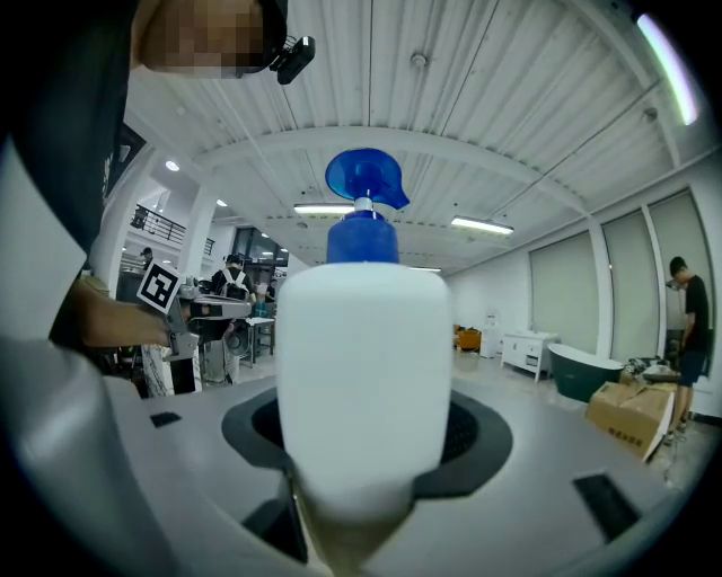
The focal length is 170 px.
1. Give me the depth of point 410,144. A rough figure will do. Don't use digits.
one hundred thirty-one centimetres
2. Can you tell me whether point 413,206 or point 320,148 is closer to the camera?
point 320,148
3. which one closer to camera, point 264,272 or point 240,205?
point 240,205
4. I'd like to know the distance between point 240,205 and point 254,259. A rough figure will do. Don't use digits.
five hundred ninety-seven centimetres
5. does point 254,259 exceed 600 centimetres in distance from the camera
yep
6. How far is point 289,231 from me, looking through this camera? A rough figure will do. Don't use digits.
three hundred eighty-eight centimetres
